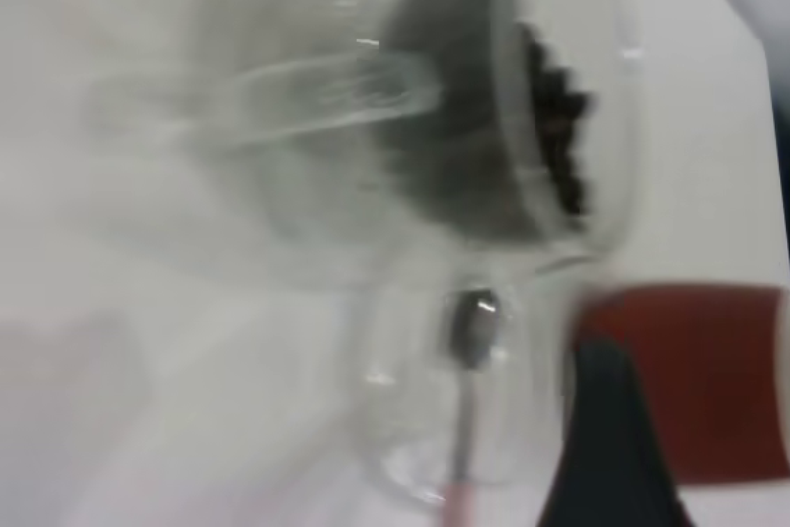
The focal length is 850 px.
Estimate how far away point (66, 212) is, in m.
0.177
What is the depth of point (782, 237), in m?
0.833
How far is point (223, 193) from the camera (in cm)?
21.3
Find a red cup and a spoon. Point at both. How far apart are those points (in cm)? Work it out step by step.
Red cup: pixel (722, 354), depth ≈ 33.7 cm
Spoon: pixel (475, 314), depth ≈ 31.1 cm
Offset in the image plane ≈ 9.9 cm
Depth offset = 33.7 - 31.1 = 2.6 cm
Total distance = √(offset in the image plane² + depth offset²) = √(9.9² + 2.6²) = 10.2 cm
